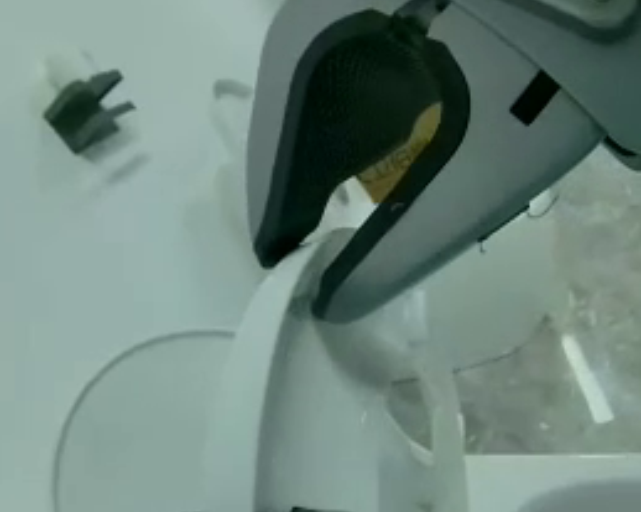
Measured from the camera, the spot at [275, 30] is 11.5 centimetres away.
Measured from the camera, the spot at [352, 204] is 107.0 centimetres away.
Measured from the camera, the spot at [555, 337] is 105.0 centimetres away.
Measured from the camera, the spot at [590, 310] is 103.2 centimetres away.
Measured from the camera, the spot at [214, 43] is 143.8 centimetres away.
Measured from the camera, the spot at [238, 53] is 165.9 centimetres away.
